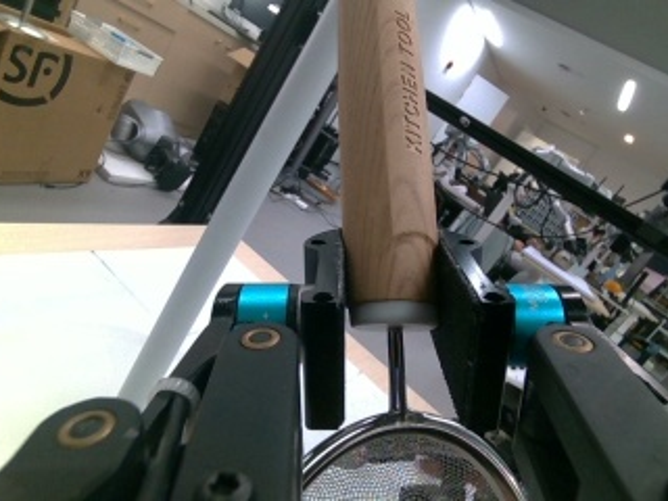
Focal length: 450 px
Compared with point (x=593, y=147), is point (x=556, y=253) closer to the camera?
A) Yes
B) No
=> A
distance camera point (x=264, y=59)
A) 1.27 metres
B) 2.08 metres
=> A
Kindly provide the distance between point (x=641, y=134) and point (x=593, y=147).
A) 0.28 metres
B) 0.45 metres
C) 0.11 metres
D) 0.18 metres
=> B
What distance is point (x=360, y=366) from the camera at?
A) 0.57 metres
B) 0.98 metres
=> A
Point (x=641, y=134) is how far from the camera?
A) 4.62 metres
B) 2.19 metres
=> A
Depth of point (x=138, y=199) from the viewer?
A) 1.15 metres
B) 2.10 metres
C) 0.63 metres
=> B
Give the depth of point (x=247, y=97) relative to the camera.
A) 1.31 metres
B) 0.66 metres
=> A
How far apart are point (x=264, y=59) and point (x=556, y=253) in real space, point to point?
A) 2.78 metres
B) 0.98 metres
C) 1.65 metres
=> A
